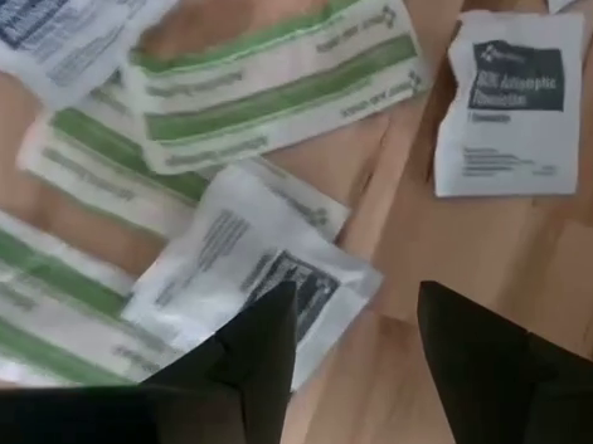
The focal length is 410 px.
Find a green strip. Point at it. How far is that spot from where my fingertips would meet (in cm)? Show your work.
Where the fingertips would meet: pixel (364, 294), depth: about 10.9 cm
Green strip: pixel (175, 126), depth: about 10.8 cm
Forward = object depth - fingertip depth = 10.8 - 10.9 = -0.1 cm
Right of the fingertips: about -5.0 cm
Down from the fingertips: about -4.5 cm
Straight-line distance = sqrt(forward^2 + right^2 + down^2) = sqrt((-0.1)^2 + (-5.0)^2 + (-4.5)^2) = 6.7 cm
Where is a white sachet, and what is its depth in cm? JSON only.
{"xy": [509, 136], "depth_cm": 12.6}
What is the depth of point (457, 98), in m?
0.121
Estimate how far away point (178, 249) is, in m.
0.112
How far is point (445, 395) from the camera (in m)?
0.090
